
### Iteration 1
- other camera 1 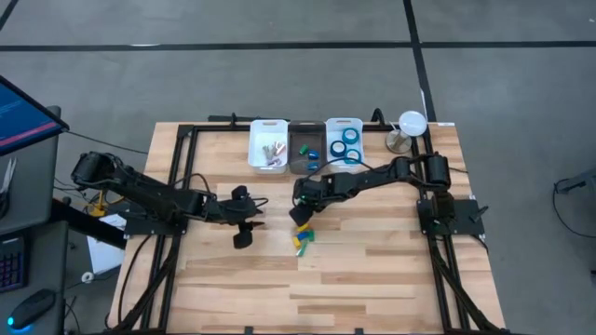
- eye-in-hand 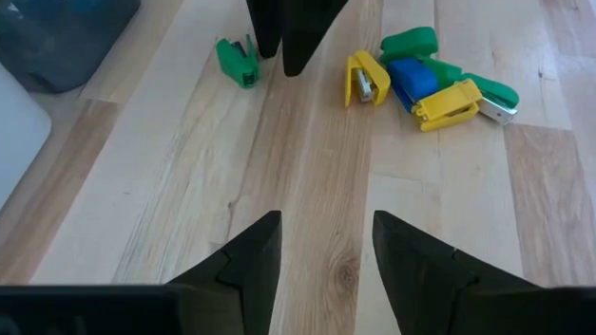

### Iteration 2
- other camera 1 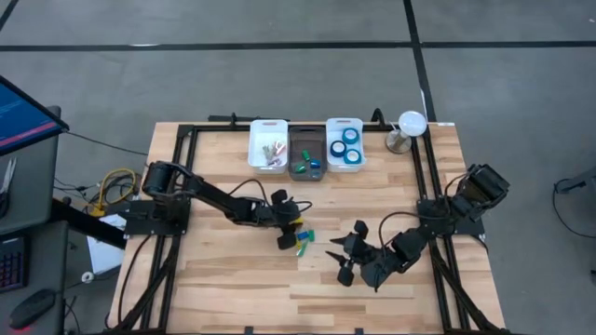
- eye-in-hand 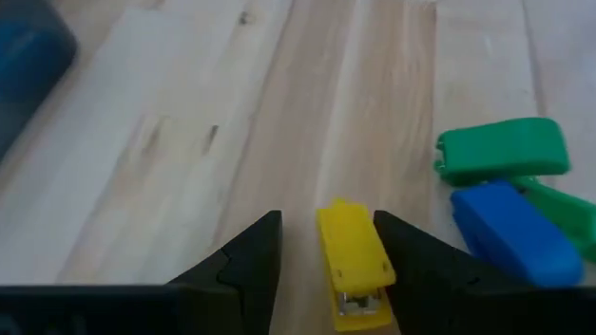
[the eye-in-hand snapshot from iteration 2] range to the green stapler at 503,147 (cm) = 10.2
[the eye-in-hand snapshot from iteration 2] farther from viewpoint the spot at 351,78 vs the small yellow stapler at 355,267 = spot at 351,78
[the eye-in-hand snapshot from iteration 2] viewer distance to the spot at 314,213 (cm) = 11.8
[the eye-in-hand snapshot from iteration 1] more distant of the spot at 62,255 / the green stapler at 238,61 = green stapler at 238,61
